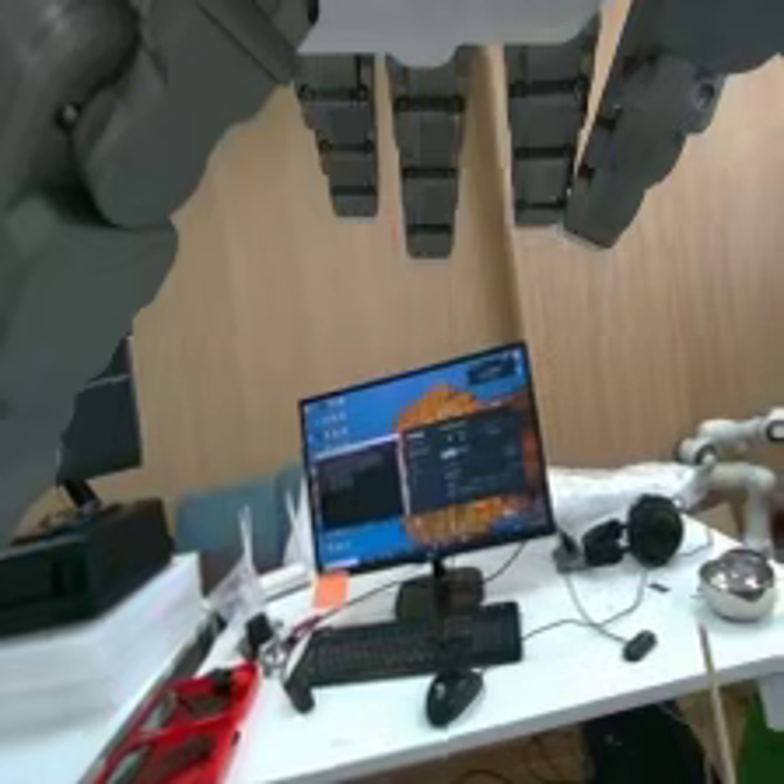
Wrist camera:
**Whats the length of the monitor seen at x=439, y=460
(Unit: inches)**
21.2

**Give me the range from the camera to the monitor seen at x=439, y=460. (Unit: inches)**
43.1

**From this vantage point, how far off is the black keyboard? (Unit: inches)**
35.1

